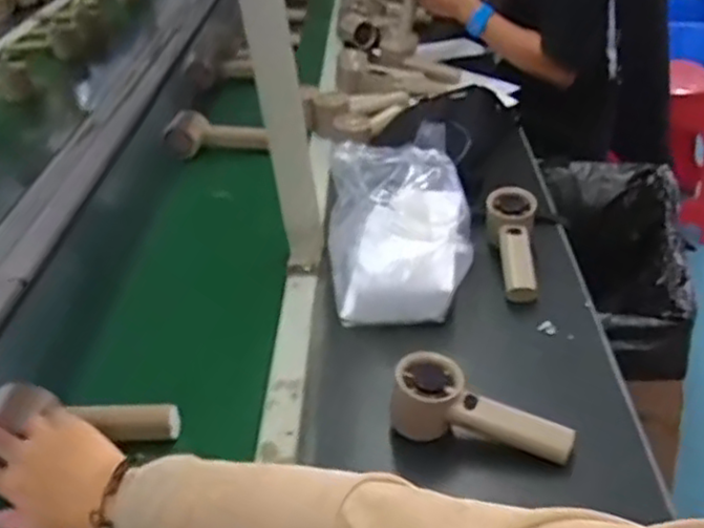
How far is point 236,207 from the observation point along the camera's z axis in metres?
1.055

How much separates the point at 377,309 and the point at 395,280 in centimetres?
3.7

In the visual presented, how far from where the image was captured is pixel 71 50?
1612 millimetres

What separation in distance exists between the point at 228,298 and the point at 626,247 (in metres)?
0.768

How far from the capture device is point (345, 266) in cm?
78.9

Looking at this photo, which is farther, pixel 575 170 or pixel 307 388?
pixel 575 170

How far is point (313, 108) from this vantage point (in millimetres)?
1166

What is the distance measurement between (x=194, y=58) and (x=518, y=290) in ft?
2.733

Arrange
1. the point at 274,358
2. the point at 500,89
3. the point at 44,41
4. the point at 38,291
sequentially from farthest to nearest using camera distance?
the point at 44,41 > the point at 500,89 > the point at 38,291 > the point at 274,358

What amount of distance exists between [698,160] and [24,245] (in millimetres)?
1919

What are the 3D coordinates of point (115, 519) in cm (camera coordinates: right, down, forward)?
(-15.2, 16.7, 51.0)

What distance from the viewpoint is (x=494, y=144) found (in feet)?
3.721

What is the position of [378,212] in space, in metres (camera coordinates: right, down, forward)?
(0.031, -0.056, 0.824)

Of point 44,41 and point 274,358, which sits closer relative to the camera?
point 274,358

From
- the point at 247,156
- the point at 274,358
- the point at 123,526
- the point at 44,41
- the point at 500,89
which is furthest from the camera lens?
the point at 44,41

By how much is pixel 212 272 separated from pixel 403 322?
0.896ft

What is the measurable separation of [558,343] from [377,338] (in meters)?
0.188

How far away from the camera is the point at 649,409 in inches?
40.69

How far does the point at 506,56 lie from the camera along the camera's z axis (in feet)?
4.565

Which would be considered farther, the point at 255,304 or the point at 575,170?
the point at 575,170

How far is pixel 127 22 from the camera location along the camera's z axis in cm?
198.1

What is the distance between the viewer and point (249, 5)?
0.737 meters

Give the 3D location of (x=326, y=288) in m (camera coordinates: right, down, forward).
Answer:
(-0.025, 0.027, 0.828)
